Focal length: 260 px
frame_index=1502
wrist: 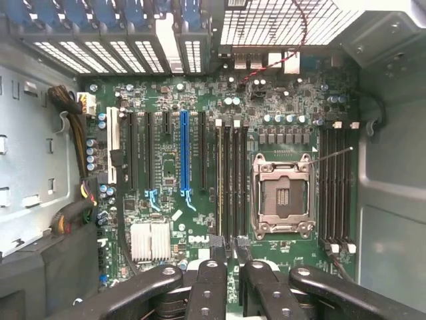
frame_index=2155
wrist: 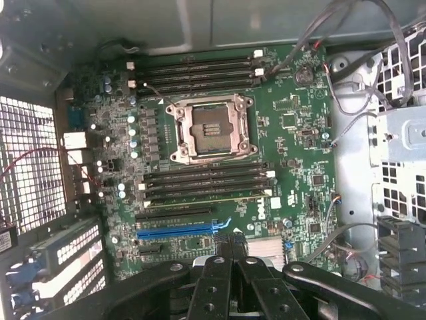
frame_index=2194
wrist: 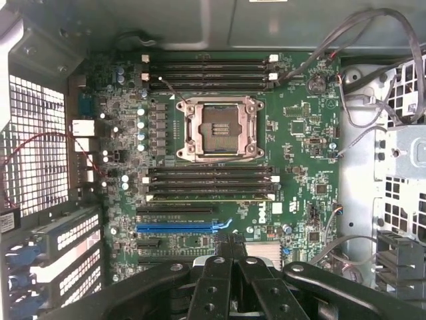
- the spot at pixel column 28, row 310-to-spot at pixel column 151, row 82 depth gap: 10.2 cm
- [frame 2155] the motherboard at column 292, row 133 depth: 31.6 cm
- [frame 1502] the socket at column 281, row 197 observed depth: 31.6 cm
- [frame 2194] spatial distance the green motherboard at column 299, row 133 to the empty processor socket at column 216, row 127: 10.1 cm
